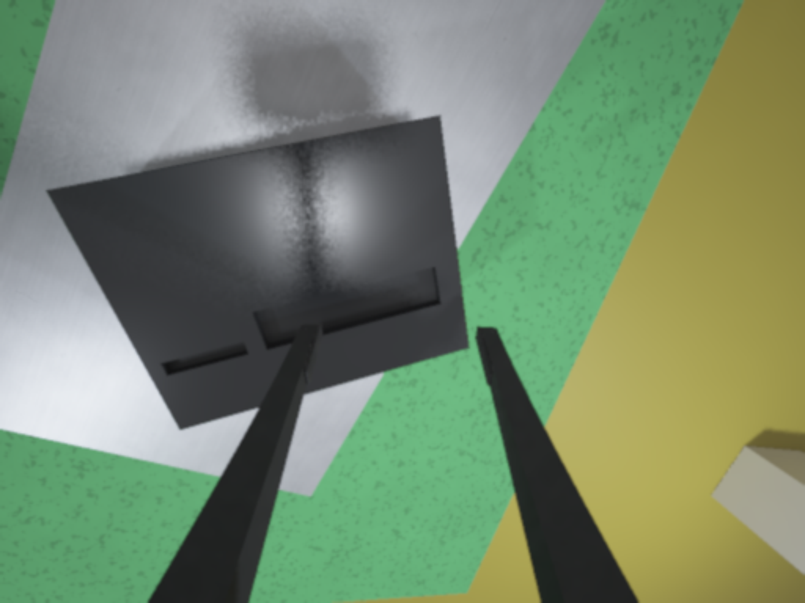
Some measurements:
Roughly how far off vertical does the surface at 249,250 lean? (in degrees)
90
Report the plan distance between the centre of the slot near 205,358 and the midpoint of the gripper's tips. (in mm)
88
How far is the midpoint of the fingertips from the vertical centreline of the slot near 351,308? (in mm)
19
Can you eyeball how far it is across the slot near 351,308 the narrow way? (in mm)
20
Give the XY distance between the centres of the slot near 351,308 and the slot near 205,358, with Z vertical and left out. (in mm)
71
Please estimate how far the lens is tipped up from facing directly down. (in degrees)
25
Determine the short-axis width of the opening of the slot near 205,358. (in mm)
7
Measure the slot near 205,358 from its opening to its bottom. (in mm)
5
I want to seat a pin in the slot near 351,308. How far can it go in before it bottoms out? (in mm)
7
